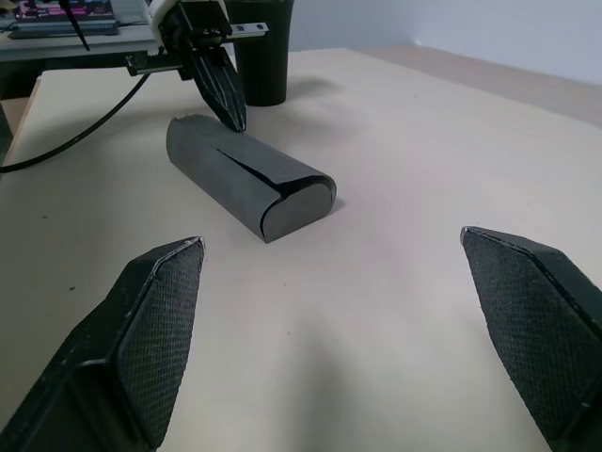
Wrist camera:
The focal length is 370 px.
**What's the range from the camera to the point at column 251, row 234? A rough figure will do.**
238 millimeters

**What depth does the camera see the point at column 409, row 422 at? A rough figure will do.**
138 millimeters

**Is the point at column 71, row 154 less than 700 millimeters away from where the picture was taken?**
yes

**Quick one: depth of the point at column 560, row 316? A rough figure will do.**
65 millimeters

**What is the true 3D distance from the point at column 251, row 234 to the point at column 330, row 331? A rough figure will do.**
90 millimeters

